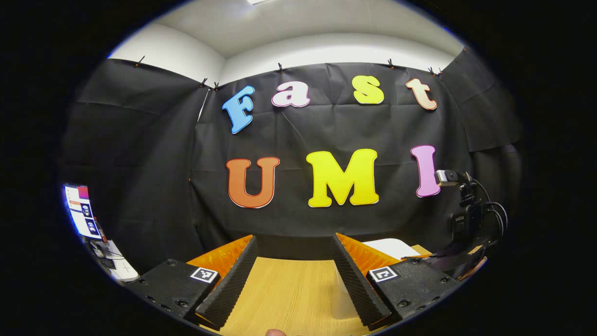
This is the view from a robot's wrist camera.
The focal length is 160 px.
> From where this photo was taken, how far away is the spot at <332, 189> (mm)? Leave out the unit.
712
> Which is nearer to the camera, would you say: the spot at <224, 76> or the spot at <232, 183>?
spot at <232, 183>
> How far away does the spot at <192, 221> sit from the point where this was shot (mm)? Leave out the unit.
716
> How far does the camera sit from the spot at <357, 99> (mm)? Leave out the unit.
735
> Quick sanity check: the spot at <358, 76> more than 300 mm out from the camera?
yes
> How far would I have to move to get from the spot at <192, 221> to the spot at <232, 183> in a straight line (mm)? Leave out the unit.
394
